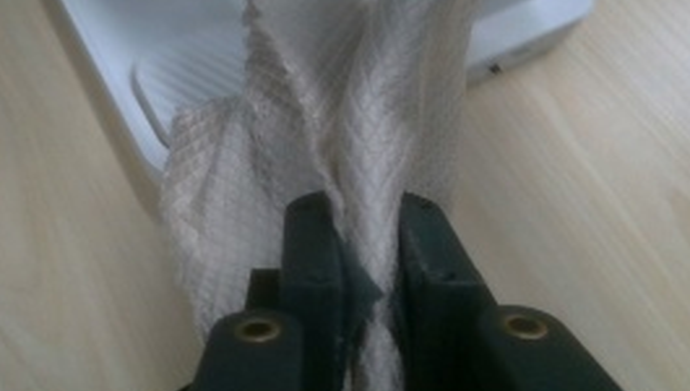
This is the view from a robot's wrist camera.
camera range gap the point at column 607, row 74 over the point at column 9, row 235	71 mm.
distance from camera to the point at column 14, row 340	142 mm.
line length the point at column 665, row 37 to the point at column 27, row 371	256 mm.
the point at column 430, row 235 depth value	85 mm.
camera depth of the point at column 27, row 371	139 mm.
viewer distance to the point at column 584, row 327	179 mm.
